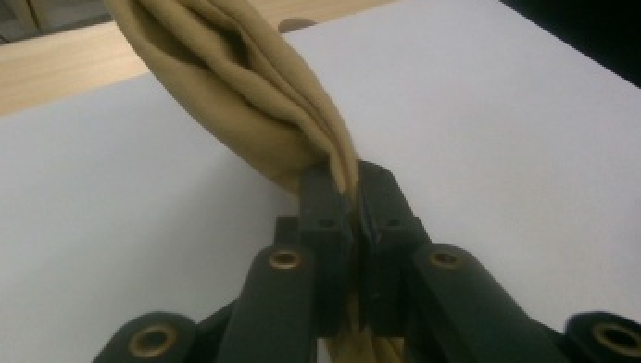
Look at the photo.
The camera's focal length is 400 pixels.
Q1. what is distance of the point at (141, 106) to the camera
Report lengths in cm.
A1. around 26.8 centimetres

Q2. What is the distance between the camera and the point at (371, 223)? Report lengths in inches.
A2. around 3.3 inches

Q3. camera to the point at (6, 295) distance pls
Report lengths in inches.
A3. around 7.2 inches

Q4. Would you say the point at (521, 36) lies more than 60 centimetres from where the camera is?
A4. no

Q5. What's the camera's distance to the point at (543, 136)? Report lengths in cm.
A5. around 34.2 centimetres

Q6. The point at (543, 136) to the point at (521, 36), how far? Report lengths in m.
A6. around 0.158 metres

